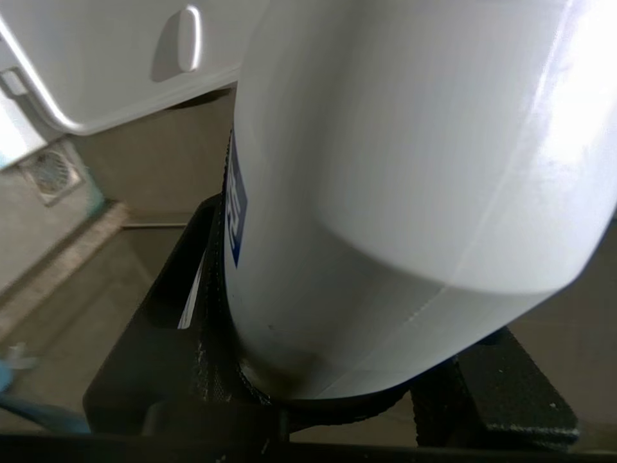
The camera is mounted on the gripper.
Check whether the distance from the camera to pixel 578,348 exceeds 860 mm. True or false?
False.
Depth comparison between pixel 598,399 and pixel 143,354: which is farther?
Pixel 598,399.
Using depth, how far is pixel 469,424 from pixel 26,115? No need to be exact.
Roughly 389 mm.
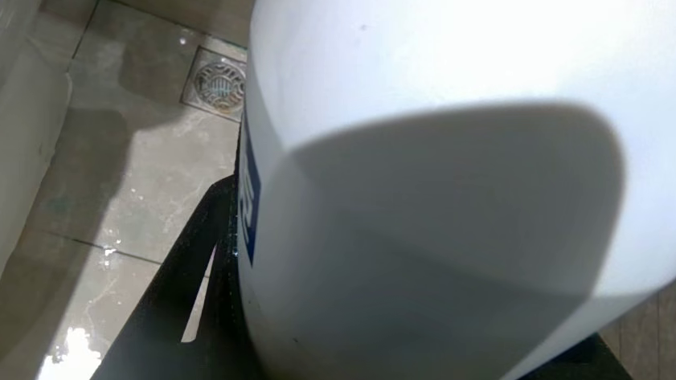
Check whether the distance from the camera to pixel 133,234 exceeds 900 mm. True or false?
False.
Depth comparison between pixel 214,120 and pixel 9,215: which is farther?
Pixel 214,120.
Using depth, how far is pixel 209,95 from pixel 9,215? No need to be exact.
Roughly 305 mm.
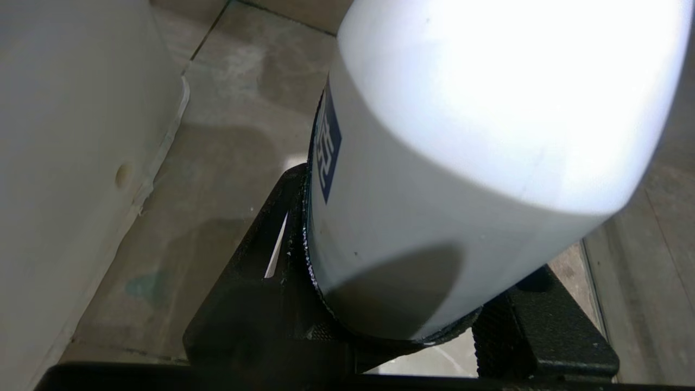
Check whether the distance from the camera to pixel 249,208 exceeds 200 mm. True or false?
True.
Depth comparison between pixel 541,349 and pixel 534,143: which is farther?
Pixel 541,349.
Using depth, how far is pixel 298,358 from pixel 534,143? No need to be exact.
Roughly 53 mm.
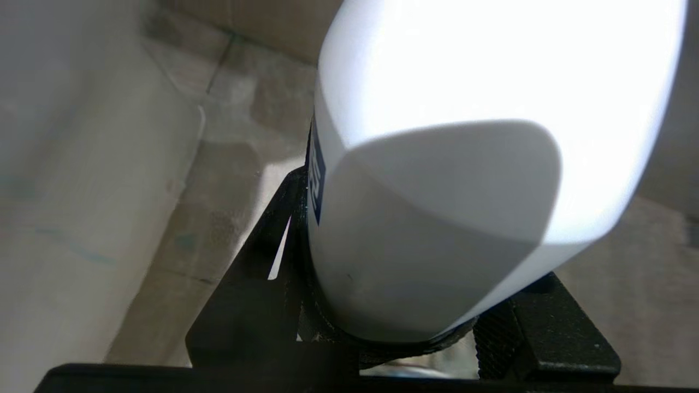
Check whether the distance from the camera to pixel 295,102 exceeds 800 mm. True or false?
False.
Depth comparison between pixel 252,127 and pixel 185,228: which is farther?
Pixel 252,127.
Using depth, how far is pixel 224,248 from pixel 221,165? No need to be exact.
Roughly 103 mm.
